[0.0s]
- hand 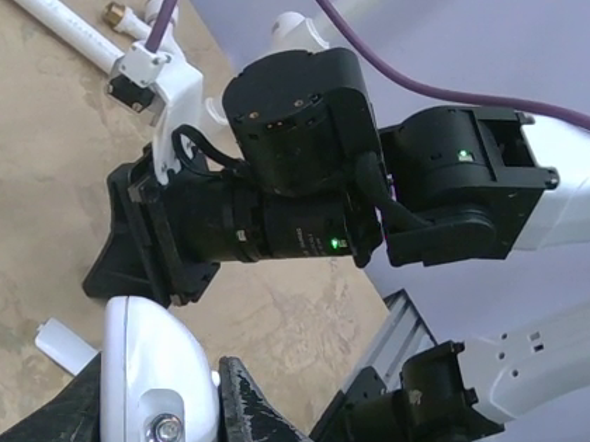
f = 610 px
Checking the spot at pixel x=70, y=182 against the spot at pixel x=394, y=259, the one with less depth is the spot at pixel x=394, y=259.
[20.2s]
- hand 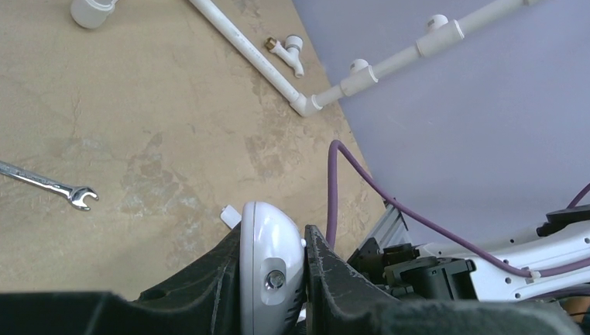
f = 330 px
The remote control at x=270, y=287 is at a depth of 9 centimetres.
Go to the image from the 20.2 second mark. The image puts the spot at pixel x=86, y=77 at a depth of 38 centimetres.
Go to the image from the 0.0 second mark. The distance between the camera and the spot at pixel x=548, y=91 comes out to 76 centimetres.
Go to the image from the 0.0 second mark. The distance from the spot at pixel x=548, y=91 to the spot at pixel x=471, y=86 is 8 centimetres.
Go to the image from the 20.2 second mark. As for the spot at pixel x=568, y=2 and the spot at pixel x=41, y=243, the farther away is the spot at pixel x=568, y=2.
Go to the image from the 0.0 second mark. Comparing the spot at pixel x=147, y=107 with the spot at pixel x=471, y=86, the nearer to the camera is the spot at pixel x=147, y=107.
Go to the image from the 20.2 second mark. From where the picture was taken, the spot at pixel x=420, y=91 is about 81 centimetres away.
